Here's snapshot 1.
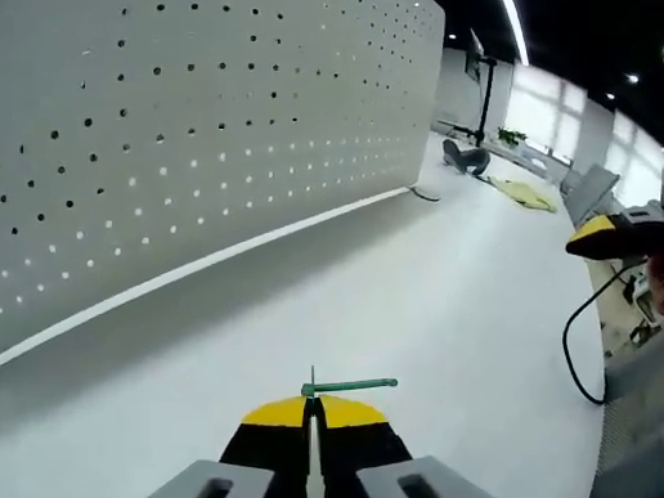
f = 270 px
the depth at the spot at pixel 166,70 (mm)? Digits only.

132

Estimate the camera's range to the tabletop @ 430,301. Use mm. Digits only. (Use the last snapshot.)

242

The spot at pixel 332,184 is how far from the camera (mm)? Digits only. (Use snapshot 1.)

327

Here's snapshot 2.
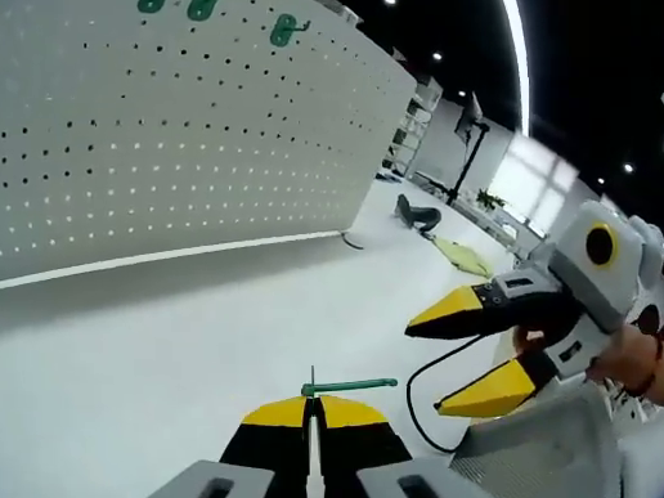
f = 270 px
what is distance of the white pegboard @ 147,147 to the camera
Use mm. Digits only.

220

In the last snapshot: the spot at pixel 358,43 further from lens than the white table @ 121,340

Yes.

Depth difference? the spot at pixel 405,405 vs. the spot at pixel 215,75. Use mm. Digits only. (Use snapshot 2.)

46

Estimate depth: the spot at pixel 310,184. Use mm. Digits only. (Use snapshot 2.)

437

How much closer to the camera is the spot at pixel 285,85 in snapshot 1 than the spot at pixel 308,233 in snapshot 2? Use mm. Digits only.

305

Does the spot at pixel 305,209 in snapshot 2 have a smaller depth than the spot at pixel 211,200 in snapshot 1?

No.

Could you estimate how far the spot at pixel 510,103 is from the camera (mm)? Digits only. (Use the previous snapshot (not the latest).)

3932

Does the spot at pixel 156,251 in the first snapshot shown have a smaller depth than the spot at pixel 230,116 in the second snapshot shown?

Yes.

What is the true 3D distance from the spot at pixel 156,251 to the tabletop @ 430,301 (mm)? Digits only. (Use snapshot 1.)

249

